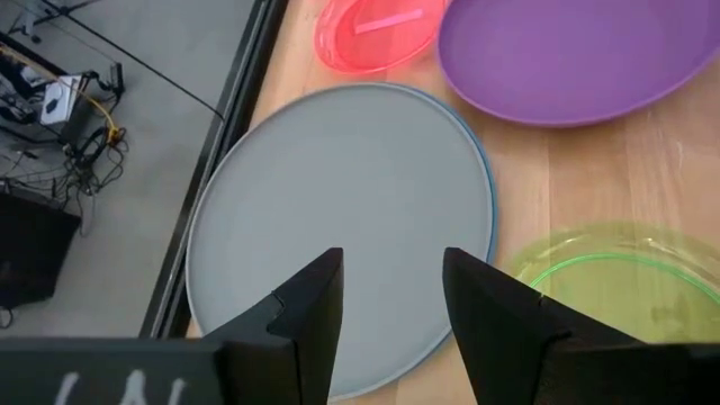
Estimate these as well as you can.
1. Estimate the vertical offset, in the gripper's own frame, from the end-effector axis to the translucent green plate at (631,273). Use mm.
55 down
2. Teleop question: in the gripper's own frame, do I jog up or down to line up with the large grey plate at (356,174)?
down
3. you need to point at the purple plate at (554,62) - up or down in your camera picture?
up
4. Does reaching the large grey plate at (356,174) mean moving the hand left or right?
left
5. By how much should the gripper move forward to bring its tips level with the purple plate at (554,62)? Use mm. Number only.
212
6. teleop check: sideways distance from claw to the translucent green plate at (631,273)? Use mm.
149 right
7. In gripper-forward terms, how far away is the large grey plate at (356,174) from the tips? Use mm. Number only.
206
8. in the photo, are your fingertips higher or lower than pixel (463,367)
higher
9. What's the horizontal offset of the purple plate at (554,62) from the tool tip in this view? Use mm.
140 right
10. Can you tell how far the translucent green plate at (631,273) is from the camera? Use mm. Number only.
214
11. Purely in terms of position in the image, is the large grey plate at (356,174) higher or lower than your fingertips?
higher
